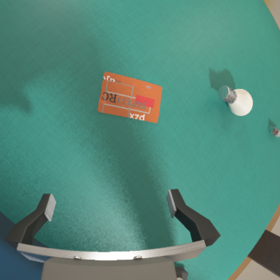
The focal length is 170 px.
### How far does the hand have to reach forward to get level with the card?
13.0 cm.

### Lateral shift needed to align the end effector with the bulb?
Roughly 21.2 cm right.

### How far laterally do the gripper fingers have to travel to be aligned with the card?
2.5 cm right, approximately.

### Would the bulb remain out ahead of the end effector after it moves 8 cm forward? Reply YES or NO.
YES

